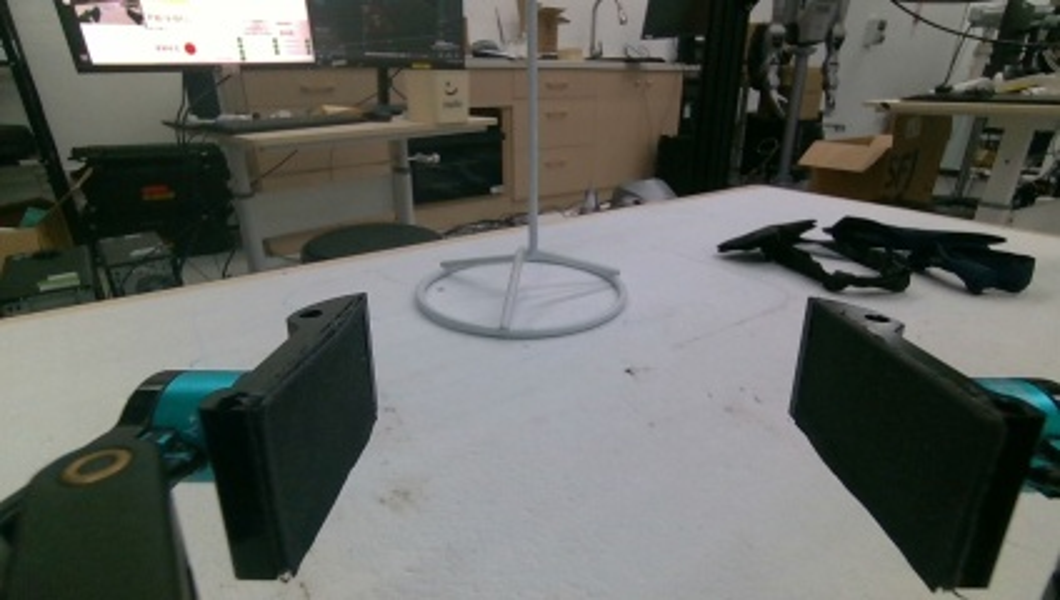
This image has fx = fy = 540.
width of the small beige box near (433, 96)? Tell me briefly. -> Something like 17.9 centimetres.
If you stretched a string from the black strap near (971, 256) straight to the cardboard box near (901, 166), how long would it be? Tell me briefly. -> ~206.5 centimetres
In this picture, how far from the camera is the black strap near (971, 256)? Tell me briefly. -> Approximately 39.8 centimetres.
